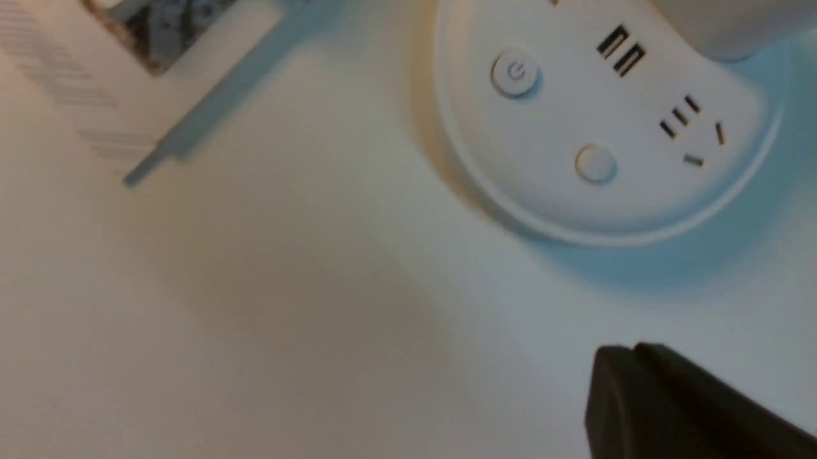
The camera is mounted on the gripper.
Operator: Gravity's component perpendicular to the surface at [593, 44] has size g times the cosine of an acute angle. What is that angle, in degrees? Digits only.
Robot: 0
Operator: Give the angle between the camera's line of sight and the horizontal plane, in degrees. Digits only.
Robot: 86
